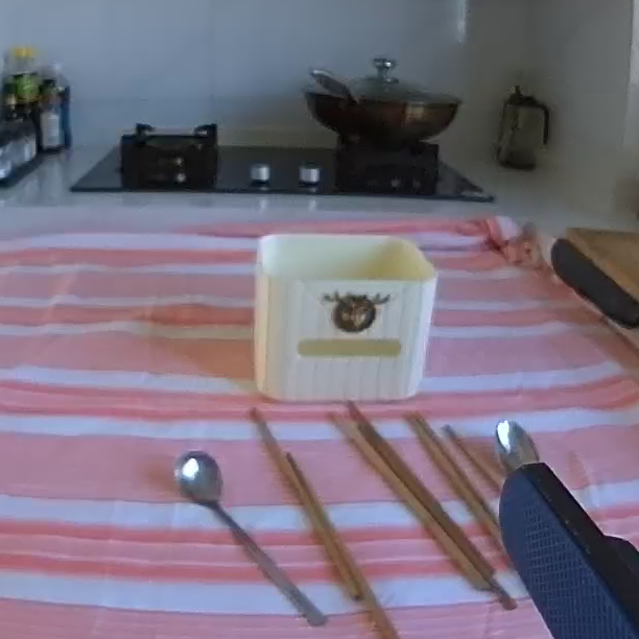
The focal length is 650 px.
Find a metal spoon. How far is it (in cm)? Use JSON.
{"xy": [193, 471], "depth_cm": 47.6}
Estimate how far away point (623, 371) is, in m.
0.613
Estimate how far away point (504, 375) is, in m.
0.641
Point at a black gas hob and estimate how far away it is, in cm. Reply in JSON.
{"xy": [154, 160], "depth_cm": 122.6}
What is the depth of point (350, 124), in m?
1.181
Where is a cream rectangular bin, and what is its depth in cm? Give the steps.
Position in the image: (345, 306)
Endpoints: (255, 317), (431, 317)
Apparent size = 431 - 255 = 176 px
True size ≈ 16.3 cm
Depth = focal length × true size / apparent size = 650 × 16.3 / 176 = 60.2 cm
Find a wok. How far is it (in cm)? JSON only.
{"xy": [385, 113], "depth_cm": 112.9}
